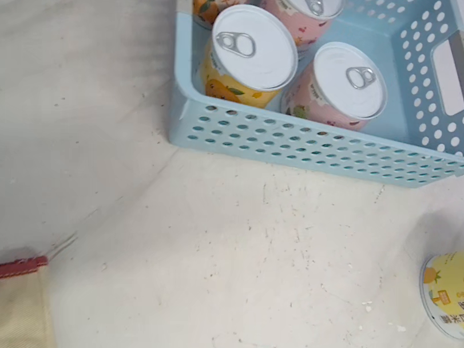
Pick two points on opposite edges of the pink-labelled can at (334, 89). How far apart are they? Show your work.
Real size ≈ 7.1 cm
Endpoints: (305, 68), (372, 118)
Size in the image = √((372 - 305)² + (118 - 68)²) = 84 px
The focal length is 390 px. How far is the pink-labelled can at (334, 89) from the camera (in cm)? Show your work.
Distance = focal length · real size / size in the image = 390 · 7.1 / 84 = 33.0 cm
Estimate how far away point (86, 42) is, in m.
0.328
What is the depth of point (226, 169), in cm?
33.5
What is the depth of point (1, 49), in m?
0.299
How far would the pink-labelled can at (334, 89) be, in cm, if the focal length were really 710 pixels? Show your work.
Distance = focal length · real size / size in the image = 710 · 7.1 / 84 = 60.0 cm
